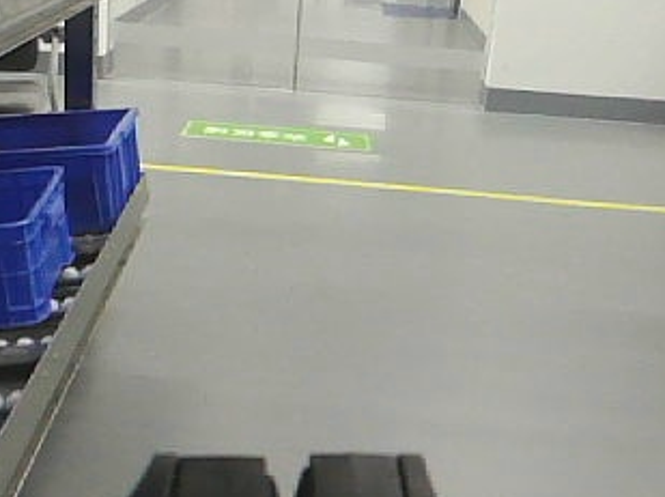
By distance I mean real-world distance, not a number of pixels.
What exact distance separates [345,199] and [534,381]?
4.093 feet

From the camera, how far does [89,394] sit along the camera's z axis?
1999mm

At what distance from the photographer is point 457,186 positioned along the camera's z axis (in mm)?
3603

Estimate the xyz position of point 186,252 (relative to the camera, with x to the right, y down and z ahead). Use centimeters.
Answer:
(-38.6, 1.1, 277.7)

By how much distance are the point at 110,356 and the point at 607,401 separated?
1.012 meters

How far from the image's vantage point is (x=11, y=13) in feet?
3.502

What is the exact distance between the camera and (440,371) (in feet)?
7.362

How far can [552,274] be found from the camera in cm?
285.5

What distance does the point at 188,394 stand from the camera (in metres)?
2.035

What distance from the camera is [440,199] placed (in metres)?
3.436

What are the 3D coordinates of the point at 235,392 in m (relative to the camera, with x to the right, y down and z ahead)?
(-0.189, 0.281, 2.063)

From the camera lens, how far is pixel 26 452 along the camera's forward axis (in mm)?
1290

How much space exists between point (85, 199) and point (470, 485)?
0.836 meters

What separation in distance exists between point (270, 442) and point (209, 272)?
2.691ft

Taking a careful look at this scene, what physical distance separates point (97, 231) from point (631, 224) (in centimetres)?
197.5

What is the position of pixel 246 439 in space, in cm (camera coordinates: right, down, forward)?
(-15.5, 34.3, 190.1)

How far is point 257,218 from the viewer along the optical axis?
10.191 ft

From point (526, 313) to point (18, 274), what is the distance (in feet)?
4.718
